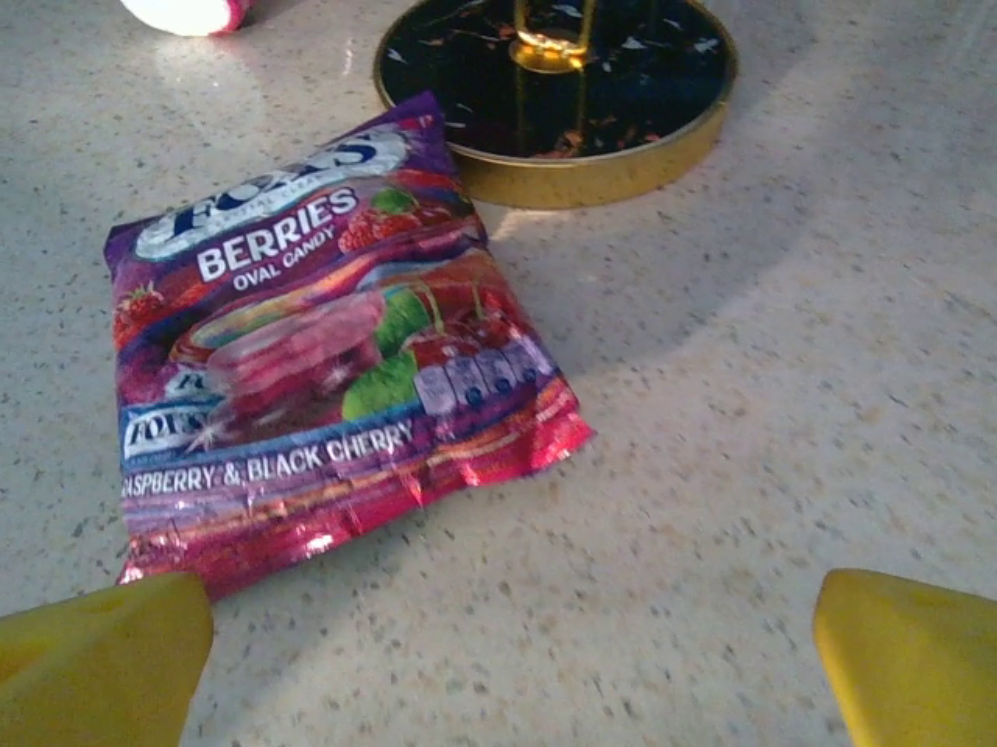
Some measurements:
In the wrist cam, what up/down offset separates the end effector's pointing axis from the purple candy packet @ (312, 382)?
0.5 centimetres up
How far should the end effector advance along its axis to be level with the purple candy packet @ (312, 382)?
6.6 centimetres
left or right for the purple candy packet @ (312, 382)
Left
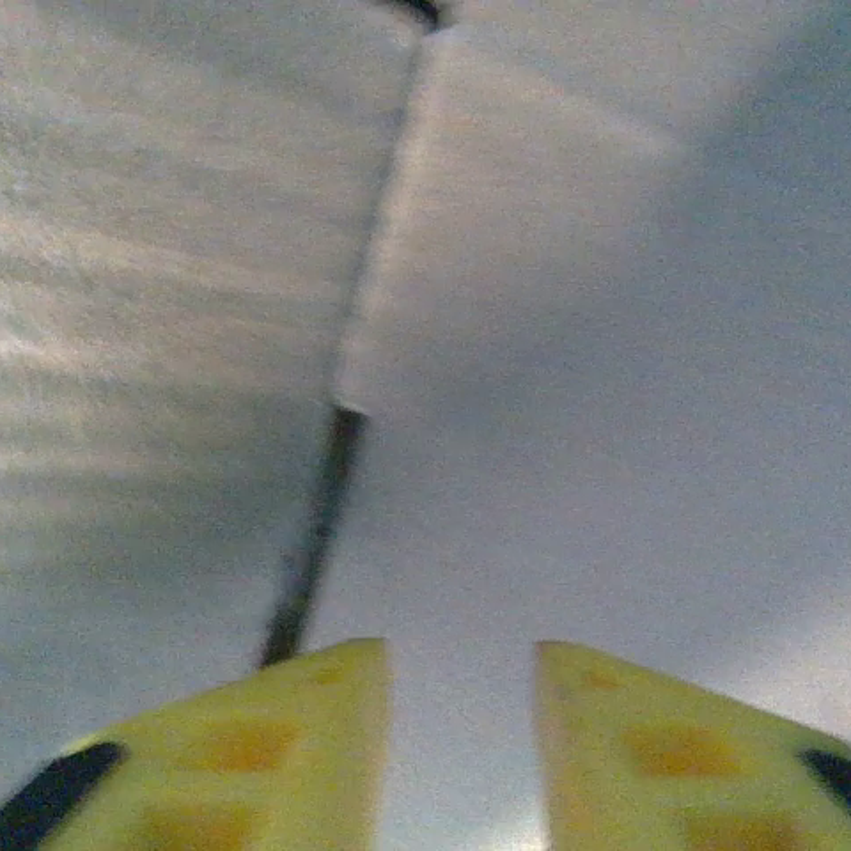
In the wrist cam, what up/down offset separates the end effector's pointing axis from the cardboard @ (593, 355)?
2.5 centimetres up
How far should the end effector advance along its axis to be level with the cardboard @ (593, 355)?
5.6 centimetres
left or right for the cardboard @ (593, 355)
Right
